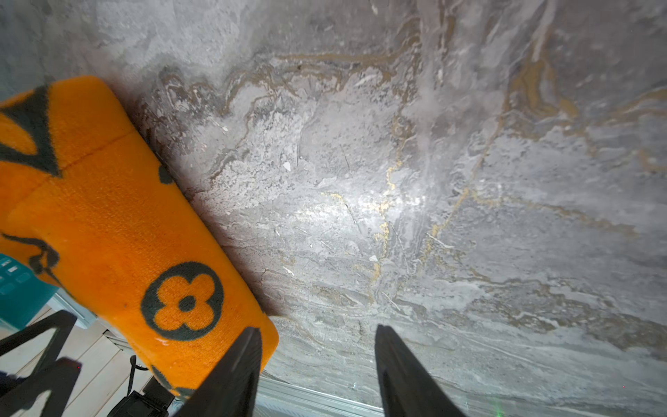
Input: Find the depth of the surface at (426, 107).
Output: I'd estimate 0.108 m.
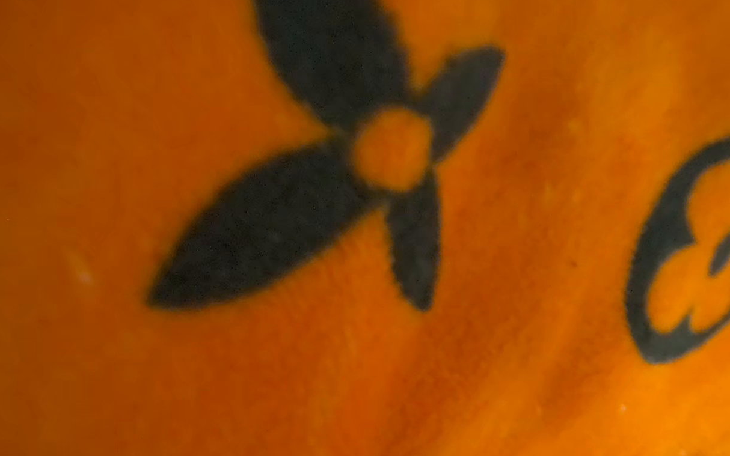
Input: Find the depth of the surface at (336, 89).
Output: I'd estimate 0.070 m.
